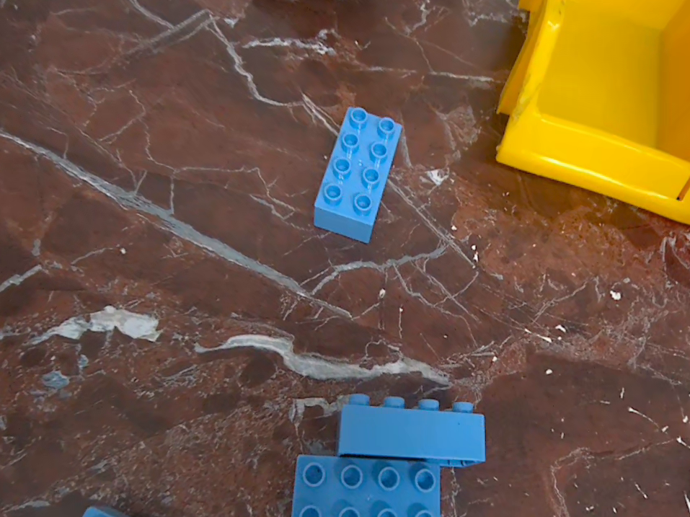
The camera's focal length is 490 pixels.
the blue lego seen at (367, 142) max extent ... 6.8 cm.
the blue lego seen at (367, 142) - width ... 3.2 cm.
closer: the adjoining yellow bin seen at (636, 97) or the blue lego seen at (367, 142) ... The blue lego.
